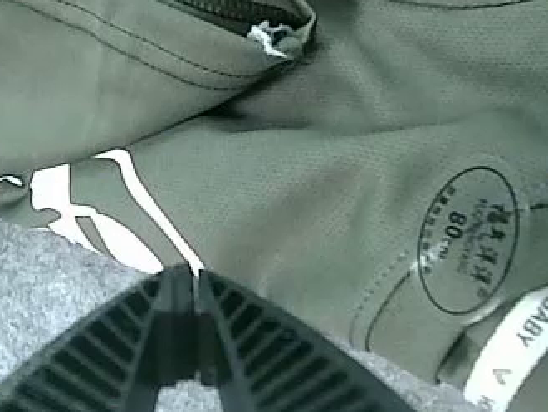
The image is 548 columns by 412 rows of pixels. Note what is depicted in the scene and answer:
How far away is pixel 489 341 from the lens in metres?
0.165

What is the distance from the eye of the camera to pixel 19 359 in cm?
26.8

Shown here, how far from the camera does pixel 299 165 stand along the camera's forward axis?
187 millimetres

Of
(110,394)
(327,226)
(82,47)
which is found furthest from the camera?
(82,47)

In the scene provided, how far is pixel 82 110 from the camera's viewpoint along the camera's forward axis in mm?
219

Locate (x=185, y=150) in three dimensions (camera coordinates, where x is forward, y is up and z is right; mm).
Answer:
(209, 16, -25)

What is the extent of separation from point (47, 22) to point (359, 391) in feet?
0.540

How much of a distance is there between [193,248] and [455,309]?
0.073m

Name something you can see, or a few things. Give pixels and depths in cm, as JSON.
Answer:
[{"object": "olive shirt", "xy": [407, 57], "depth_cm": 19.6}]

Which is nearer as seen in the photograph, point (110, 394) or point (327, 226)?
point (110, 394)

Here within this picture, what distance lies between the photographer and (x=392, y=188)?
0.175 m

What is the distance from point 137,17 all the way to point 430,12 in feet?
0.258

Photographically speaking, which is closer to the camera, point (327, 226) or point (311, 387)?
point (311, 387)

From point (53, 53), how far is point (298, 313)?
106 millimetres

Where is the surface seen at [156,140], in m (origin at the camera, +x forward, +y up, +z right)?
(0.215, 0.019, -0.034)

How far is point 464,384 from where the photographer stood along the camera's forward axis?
6.89 inches

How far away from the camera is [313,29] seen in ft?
0.645

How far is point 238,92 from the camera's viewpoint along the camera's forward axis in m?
0.205
